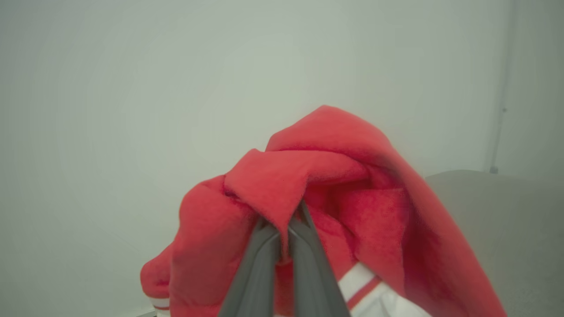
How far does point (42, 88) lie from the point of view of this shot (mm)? 474 millimeters.
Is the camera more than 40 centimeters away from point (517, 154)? Yes.
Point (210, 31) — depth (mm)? 569 millimeters.
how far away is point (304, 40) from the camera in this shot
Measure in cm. 66.5 centimeters.
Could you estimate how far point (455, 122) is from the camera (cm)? 91.0 centimeters.
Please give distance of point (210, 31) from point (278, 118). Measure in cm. 30.0 centimeters.
